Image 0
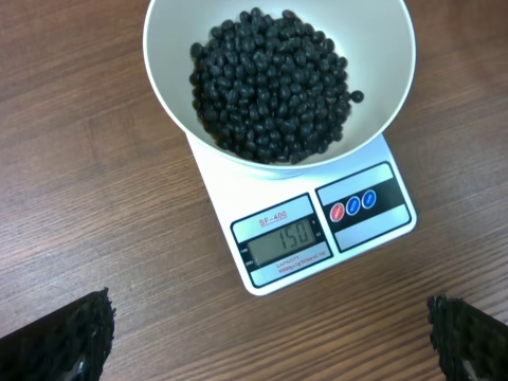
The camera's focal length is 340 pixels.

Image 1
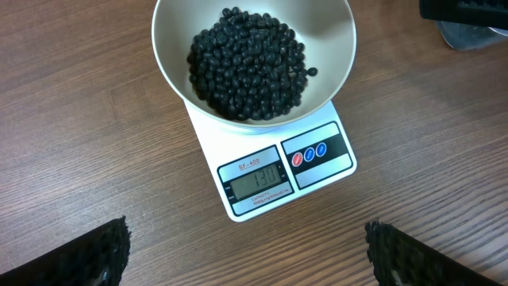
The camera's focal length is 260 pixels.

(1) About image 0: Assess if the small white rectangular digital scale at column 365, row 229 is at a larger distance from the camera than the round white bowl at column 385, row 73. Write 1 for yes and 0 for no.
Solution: 1
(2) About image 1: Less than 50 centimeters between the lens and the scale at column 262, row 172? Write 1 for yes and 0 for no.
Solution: 1
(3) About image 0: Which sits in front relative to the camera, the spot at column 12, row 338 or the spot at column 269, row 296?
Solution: The spot at column 12, row 338.
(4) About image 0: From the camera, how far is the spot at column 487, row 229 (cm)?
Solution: Roughly 28.9 centimeters.
